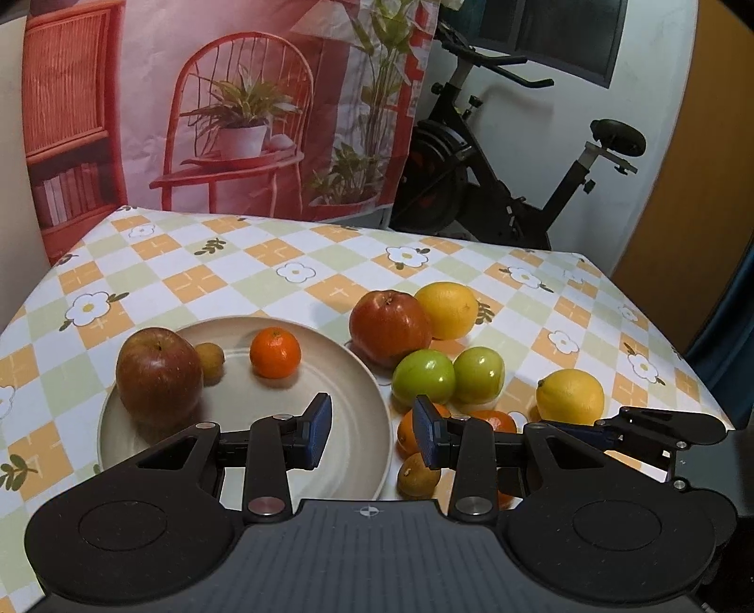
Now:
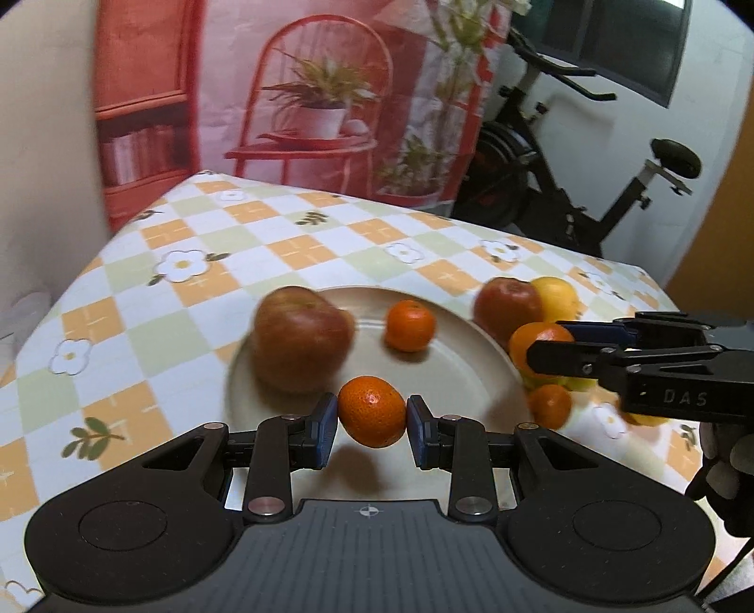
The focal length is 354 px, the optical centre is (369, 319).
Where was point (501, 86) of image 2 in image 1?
[434, 83]
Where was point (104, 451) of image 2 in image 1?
[23, 483]
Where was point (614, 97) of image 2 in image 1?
[551, 82]
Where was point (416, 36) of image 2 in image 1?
[336, 42]
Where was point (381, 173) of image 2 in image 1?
[312, 185]
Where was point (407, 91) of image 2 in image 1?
[332, 100]
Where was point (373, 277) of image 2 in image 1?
[257, 303]
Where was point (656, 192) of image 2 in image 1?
[600, 173]
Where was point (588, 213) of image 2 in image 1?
[530, 202]
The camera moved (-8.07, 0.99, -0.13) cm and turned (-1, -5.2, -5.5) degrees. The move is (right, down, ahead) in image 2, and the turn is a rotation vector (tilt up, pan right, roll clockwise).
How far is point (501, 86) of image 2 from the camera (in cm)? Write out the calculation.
Match in image 1: (434, 83)
Lens distortion: too large to triangulate
Depth by eye ≈ 113.0 cm
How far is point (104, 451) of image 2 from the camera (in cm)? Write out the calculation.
Match in image 1: (23, 483)
Lens distortion: too large to triangulate
Depth by eye ≈ 16.0 cm
